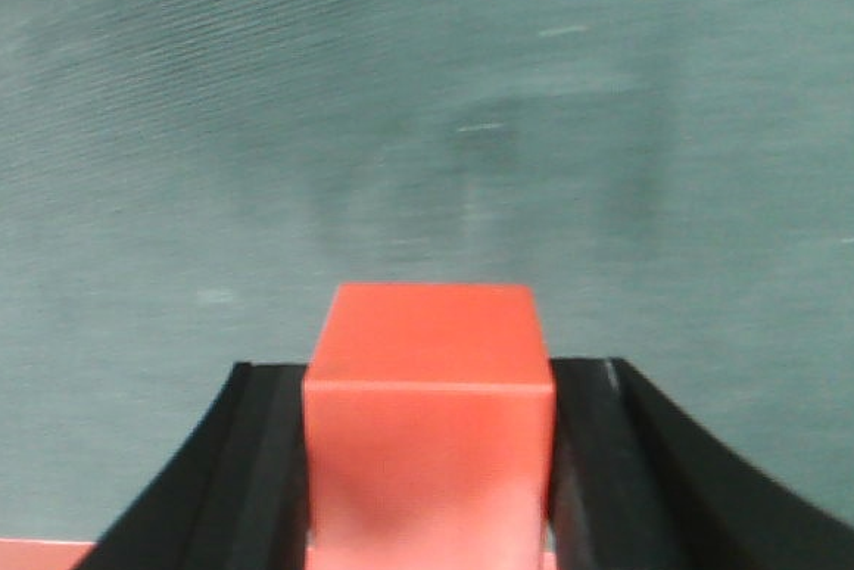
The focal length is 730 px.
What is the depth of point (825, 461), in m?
0.196
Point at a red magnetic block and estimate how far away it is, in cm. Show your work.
Location: (429, 388)
Endpoints: (305, 435), (551, 437)
Size in pixels = √((551 - 305)² + (437 - 435)²) = 246 px
Actual size ≈ 3.3 cm
Distance = focal length × actual size / size in pixels = 730 × 3.3 / 246 = 9.8 cm
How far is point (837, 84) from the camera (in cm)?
16.7
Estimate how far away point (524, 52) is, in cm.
16.4
